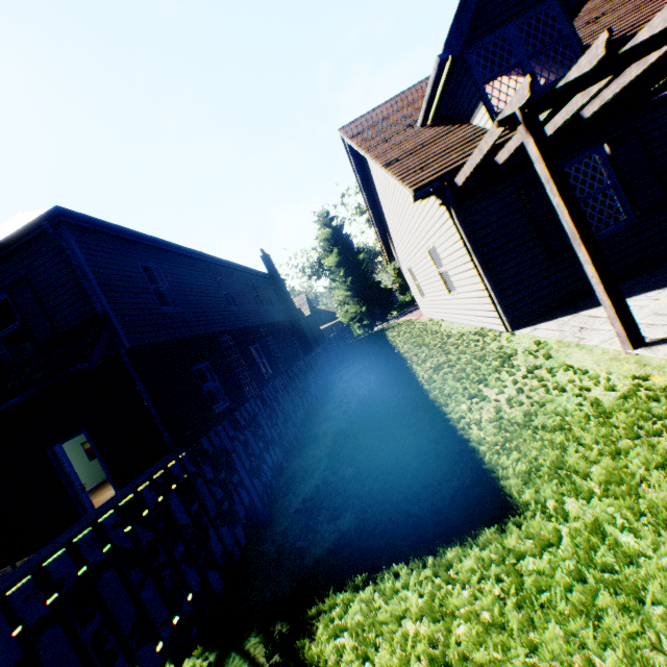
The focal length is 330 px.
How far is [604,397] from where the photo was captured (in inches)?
131

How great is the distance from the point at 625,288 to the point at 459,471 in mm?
5420

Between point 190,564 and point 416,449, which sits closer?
point 190,564

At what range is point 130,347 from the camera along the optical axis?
8.01 meters

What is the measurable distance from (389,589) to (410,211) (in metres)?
9.30

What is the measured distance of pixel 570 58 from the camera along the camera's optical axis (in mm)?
6914

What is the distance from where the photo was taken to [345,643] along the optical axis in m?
2.17

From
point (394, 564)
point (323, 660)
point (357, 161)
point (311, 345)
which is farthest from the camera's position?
point (311, 345)

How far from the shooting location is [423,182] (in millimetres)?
6734

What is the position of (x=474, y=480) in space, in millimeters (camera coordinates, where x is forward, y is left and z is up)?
(2971, -1258, -1314)

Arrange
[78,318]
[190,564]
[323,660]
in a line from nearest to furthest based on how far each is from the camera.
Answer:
[323,660]
[190,564]
[78,318]

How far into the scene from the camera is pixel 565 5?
22.4ft

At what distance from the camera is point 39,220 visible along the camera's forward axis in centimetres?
739

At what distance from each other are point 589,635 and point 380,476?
2.42m

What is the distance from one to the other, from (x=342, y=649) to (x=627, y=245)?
27.0ft

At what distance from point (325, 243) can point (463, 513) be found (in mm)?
34683

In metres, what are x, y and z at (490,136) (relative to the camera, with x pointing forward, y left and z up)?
(4.53, -2.13, 2.68)

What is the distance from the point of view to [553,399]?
12.0ft

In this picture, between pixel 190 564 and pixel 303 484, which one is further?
pixel 303 484

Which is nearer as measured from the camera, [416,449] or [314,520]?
[314,520]

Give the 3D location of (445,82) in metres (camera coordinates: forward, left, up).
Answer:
(7.12, -2.39, 5.35)

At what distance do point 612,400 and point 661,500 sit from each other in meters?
1.29

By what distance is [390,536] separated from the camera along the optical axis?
286 cm
